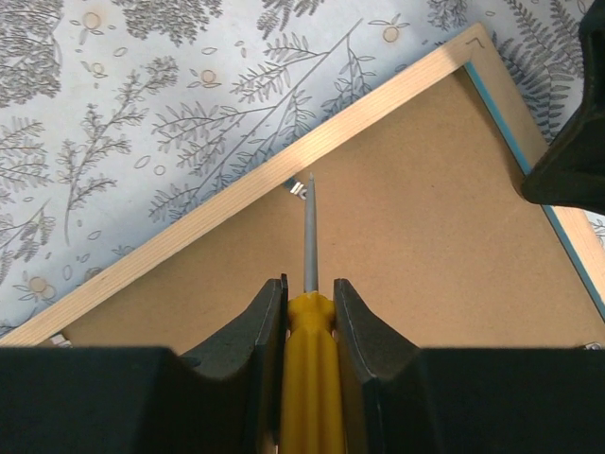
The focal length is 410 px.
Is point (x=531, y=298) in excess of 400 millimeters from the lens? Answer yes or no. No.
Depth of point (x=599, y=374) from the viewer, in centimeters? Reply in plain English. Along the camera's viewing axis, point (x=599, y=374) is 3.1 centimeters out.
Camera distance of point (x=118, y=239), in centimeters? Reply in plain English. Point (x=118, y=239) is at a depth of 25.5 centimeters.
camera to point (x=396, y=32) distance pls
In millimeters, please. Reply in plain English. In this image, the depth of point (x=396, y=32) is roughly 230 millimeters.
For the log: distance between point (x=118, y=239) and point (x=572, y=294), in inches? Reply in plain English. Going straight from point (x=118, y=239) to point (x=572, y=294) covers 11.1 inches.
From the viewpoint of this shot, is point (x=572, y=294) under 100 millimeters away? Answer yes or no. No.
